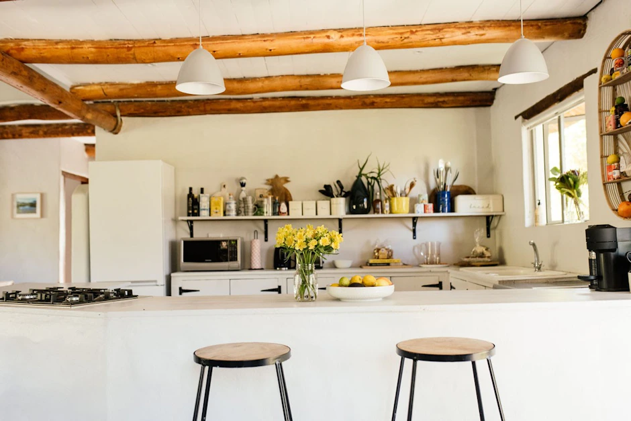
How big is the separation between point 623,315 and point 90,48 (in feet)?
11.1

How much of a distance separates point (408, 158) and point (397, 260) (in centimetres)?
99

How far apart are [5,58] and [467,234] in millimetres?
3951

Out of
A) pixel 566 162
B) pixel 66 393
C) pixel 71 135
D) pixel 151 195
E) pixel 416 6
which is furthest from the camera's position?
pixel 71 135

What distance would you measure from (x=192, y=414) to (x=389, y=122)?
3.53 m

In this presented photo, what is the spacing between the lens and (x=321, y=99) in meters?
5.02

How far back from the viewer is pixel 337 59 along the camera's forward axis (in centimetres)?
414

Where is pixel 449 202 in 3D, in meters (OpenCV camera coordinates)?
(1.21, -0.07, 4.92)

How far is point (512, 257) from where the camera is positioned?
4.69 meters

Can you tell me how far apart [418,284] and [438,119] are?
1588 millimetres

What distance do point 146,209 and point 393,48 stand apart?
247cm

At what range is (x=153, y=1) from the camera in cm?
306

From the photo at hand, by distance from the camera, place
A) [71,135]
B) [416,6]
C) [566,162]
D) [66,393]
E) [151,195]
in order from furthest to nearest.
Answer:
[71,135] → [151,195] → [566,162] → [416,6] → [66,393]

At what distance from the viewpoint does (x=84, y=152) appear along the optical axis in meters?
7.79

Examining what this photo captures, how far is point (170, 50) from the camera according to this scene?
3.52m

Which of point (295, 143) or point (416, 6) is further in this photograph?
point (295, 143)

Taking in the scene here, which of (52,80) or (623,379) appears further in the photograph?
(52,80)

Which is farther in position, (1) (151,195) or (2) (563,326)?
(1) (151,195)

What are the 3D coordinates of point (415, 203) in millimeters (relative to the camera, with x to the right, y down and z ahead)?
(943, -69, 5125)

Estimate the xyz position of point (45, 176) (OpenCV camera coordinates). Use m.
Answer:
(-3.44, -0.44, 6.95)

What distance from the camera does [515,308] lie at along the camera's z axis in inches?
91.1

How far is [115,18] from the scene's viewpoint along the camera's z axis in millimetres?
3285

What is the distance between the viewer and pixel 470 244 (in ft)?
16.7
